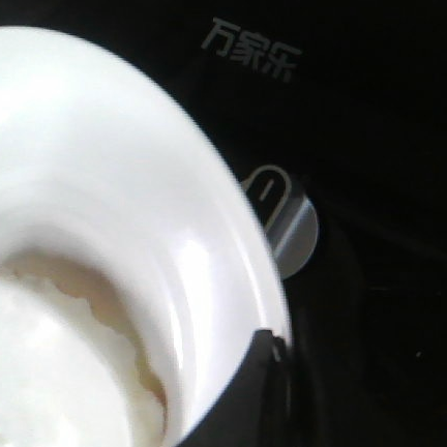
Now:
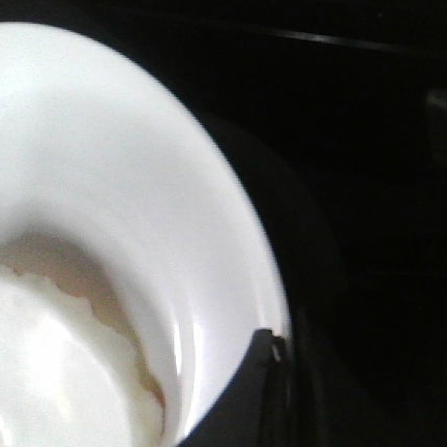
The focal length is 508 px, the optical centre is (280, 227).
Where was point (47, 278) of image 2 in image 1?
moved
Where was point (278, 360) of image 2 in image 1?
on the gripper
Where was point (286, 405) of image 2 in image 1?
on the gripper
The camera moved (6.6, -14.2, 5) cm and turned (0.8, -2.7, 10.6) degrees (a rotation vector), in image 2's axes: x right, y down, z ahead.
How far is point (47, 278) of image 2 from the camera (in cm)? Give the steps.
Same point in image 1: it moved, so can't triangulate
Depth ≈ 14.2 cm
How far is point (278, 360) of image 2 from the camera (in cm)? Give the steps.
Same point in image 1: it moves with the camera, so can't triangulate
Depth ≈ 9.6 cm
